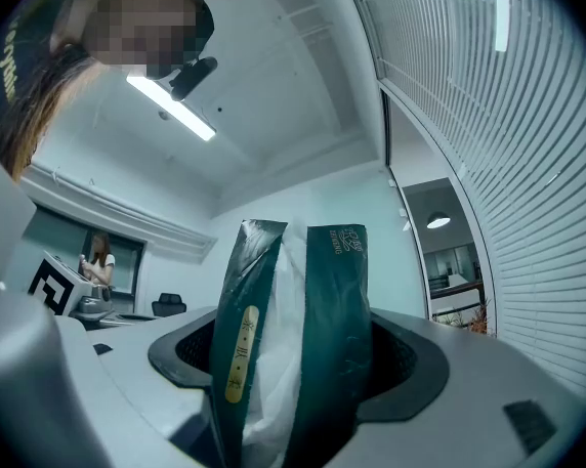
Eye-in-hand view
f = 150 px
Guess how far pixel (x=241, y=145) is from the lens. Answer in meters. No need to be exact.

2.4

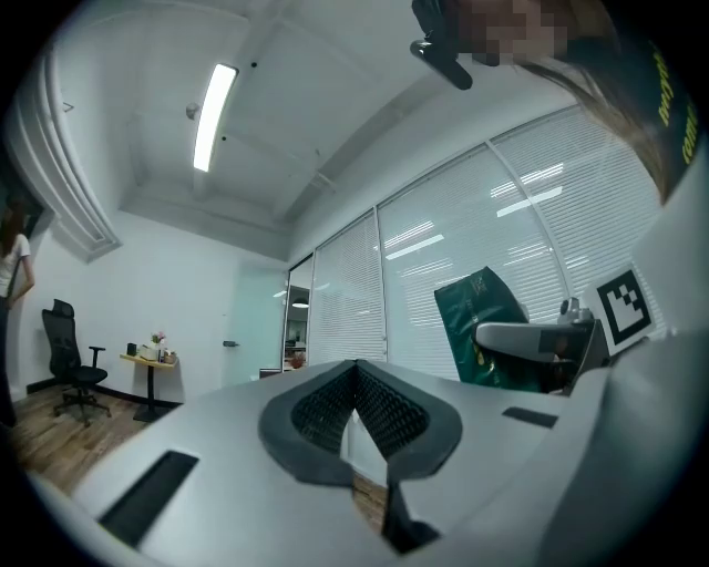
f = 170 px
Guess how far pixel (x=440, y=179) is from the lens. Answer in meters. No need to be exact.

1.1

